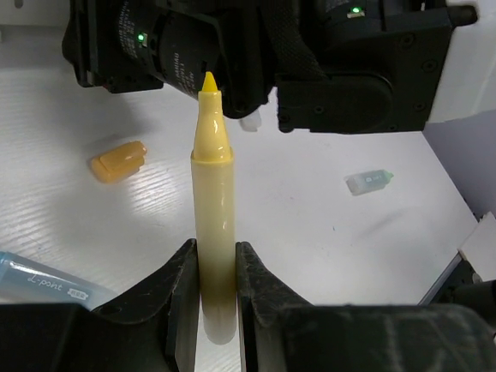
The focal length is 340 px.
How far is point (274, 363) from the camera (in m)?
0.031
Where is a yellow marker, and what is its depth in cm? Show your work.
Position in the image: (213, 153)
Endpoints: (194, 208), (234, 207)
Size in pixels = sqrt((234 - 194)^2 + (208 - 207)^2) = 40 px
Physical size ≈ 1.3 cm
Distance = focal length * physical size / size in pixels = 340 * 1.3 / 40 = 11.1 cm
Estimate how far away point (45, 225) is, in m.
0.241
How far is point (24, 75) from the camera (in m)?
0.276
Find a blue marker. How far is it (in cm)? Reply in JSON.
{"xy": [25, 279], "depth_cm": 21.4}
